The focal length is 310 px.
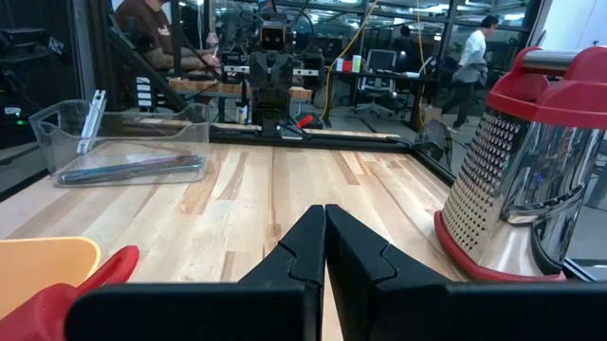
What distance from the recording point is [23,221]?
38.9 cm

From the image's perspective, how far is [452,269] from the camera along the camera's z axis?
0.376m

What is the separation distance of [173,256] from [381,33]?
15.229ft

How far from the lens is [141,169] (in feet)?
1.672

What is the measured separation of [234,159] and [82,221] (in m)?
0.300

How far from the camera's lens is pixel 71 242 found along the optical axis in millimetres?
240

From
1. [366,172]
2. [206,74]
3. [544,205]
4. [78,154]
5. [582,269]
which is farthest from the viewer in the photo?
[206,74]

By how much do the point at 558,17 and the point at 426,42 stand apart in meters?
1.679

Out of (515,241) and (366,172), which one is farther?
(366,172)

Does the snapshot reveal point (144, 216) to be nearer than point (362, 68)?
Yes

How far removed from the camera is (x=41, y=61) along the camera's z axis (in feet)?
2.372

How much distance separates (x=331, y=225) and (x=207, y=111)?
0.535m

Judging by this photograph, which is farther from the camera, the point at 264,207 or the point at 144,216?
the point at 264,207

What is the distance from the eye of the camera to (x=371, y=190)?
56.7 centimetres

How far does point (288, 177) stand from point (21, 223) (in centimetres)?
38.9

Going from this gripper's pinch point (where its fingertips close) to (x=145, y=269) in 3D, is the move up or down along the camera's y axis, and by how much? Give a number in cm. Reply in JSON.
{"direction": "down", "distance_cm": 8.9}

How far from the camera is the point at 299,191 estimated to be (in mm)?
537

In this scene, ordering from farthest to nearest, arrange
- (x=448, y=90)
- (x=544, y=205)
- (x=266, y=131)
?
(x=448, y=90)
(x=266, y=131)
(x=544, y=205)

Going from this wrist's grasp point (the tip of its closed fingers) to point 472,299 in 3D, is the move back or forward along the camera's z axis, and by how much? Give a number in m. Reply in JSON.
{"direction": "back", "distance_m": 0.075}

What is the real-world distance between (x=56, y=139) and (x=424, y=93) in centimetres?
457.0

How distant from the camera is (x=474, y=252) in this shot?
0.358m

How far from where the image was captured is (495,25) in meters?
4.364

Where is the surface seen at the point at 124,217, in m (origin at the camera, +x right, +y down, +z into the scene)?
(-0.241, 0.064, 0.417)

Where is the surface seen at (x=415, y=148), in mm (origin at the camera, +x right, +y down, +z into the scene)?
(289, -56, 784)

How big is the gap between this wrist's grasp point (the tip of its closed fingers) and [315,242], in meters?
0.034

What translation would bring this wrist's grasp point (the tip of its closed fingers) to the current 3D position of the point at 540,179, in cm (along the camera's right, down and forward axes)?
(22.9, -0.9, 19.9)

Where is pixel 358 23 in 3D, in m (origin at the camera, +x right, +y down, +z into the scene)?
(0.797, -2.068, 4.322)
